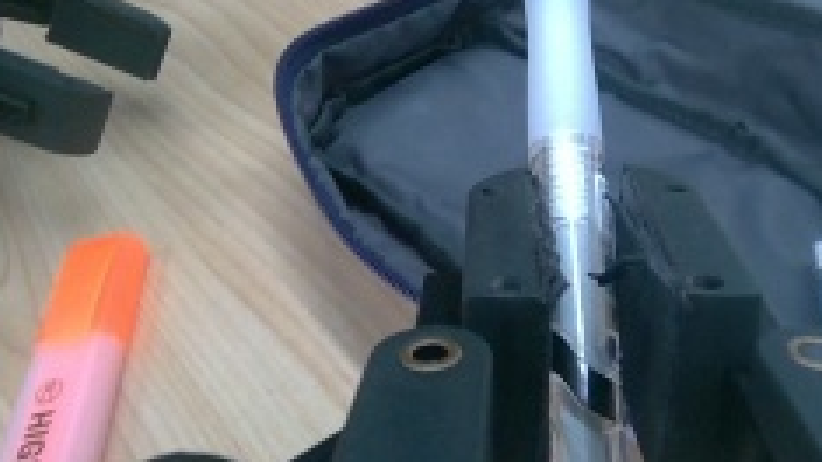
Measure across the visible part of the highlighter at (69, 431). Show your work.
Physical size: about 2.4 cm
Edges: (17, 413), (106, 444)
Apparent size = sqrt((106 - 17)^2 + (444 - 413)^2) = 94 px
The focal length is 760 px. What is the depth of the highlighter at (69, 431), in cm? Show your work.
Distance from the camera = focal length * physical size / apparent size = 760 * 2.4 / 94 = 19.4 cm
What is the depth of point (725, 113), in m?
0.248
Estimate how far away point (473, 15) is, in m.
0.292
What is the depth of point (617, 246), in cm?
9.1
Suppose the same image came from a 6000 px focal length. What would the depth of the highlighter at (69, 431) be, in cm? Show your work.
Distance from the camera = focal length * physical size / apparent size = 6000 * 2.4 / 94 = 153.2 cm
